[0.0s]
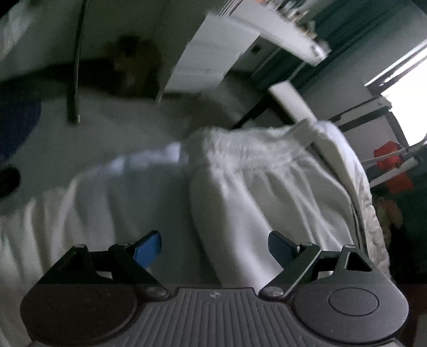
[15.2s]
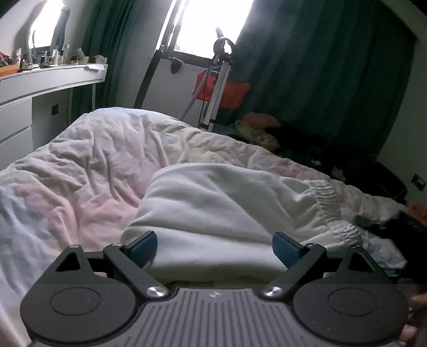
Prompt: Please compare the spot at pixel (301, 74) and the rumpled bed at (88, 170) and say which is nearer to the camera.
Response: The rumpled bed at (88, 170)

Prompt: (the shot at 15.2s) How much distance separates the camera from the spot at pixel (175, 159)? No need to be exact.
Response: 46 centimeters

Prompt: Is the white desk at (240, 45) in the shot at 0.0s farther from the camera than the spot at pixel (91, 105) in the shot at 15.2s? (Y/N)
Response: N

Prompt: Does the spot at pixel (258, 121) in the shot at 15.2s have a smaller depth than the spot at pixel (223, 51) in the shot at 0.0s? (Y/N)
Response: N

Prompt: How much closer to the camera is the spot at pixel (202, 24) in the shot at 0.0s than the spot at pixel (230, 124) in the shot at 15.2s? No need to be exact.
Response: 88 centimeters

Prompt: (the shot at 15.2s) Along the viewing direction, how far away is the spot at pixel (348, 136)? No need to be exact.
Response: 148 centimeters

